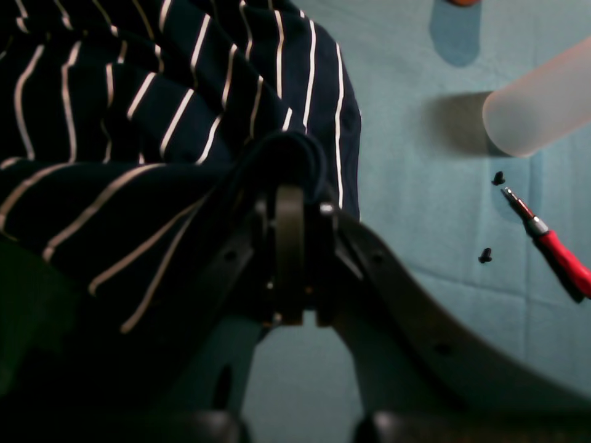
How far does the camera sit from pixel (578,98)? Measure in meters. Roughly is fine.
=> about 0.29 meters
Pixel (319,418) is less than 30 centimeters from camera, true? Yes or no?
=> yes
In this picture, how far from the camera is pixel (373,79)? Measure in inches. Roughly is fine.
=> about 13 inches
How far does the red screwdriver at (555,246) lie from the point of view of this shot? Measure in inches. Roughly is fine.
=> about 14 inches
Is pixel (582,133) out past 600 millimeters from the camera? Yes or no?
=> no
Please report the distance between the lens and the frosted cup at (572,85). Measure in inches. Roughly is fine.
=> about 11 inches
